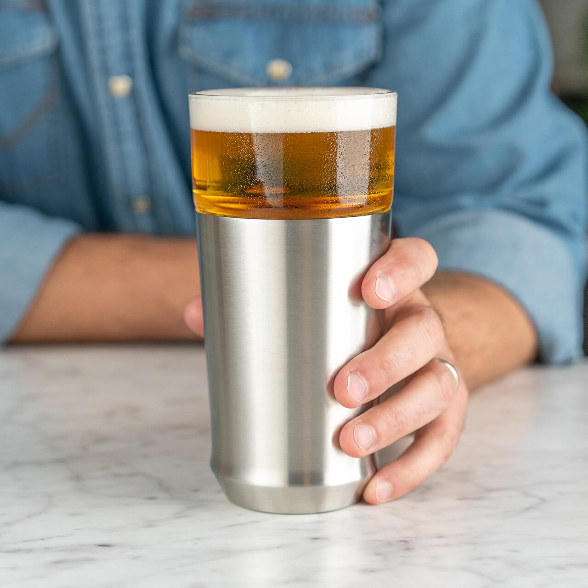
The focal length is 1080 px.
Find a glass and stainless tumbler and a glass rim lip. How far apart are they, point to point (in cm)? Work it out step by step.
Glass and stainless tumbler: at (287, 279), depth ≈ 42.4 cm
Glass rim lip: at (292, 93), depth ≈ 46.3 cm
Gap across the image ≈ 8.0 cm
Depth gap = 46.3 - 42.4 = 3.9 cm
Distance = sqrt(gap across the image^2 + depth gap^2) = sqrt(8.0^2 + 3.9^2) = 8.9 cm
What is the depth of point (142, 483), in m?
0.49
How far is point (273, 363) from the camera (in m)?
0.43
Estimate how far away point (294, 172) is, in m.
0.41
